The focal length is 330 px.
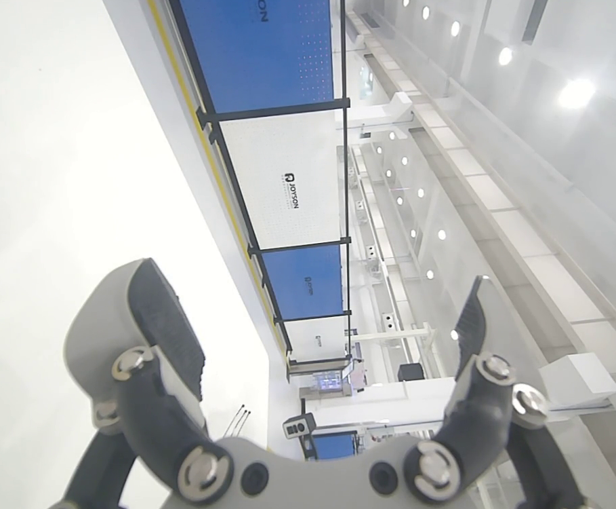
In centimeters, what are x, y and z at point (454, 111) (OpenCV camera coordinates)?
(225.4, -219.4, 473.8)

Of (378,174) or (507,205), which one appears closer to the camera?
(507,205)

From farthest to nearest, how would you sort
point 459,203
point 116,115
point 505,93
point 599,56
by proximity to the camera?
point 459,203
point 505,93
point 599,56
point 116,115

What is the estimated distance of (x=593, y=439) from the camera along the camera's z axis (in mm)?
2485

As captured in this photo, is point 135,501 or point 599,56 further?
point 599,56

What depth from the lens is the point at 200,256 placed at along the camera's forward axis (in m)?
0.544

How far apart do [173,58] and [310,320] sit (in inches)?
95.89

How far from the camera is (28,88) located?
0.770 feet

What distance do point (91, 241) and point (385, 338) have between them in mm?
5132

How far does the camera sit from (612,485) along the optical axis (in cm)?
222.9

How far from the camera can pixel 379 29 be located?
657.9 centimetres

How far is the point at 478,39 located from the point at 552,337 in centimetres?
372.8

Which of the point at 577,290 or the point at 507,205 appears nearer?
the point at 577,290

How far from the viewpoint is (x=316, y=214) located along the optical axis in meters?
2.461

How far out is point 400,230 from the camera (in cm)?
610.1

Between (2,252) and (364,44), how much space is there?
309.65 inches

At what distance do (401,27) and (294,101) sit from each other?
5417mm

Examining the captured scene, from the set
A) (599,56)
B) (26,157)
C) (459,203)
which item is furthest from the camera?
(459,203)

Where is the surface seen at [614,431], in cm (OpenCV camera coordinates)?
(250.3, 144.0, 232.3)

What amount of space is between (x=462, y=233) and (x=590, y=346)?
2.225 metres

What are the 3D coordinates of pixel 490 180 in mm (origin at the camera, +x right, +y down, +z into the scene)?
(2415, -971, 4038)

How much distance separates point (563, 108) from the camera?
9.528 feet

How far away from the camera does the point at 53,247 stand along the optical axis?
0.807 feet
